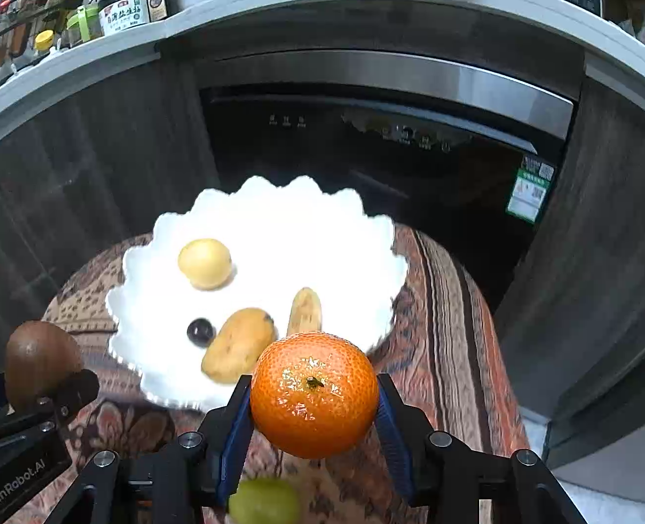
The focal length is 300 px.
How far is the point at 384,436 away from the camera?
87 millimetres

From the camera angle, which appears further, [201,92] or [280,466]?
[201,92]

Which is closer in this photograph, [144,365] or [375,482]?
[375,482]

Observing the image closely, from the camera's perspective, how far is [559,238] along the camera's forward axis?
32.0 centimetres

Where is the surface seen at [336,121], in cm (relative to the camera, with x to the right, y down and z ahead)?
(2.1, -20.5, 40.9)

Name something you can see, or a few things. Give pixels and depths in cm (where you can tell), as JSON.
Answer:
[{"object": "dark appliance", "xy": [383, 140], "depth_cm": 39.2}, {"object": "countertop bottles", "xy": [122, 9]}, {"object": "patterned cloth", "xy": [447, 318], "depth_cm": 28.6}]

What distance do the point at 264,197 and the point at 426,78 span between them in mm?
249

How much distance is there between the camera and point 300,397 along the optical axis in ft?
0.283

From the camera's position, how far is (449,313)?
0.290 metres

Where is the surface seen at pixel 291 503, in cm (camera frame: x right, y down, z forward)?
(-1.9, 15.1, 14.6)

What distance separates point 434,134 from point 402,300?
8.55 inches

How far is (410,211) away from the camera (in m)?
0.444

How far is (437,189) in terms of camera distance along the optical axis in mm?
396

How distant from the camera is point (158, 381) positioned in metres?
0.198

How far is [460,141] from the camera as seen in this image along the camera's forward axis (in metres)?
0.333

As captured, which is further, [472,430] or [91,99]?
[91,99]

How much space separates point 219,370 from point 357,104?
36.5 centimetres

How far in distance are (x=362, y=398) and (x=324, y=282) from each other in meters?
0.227
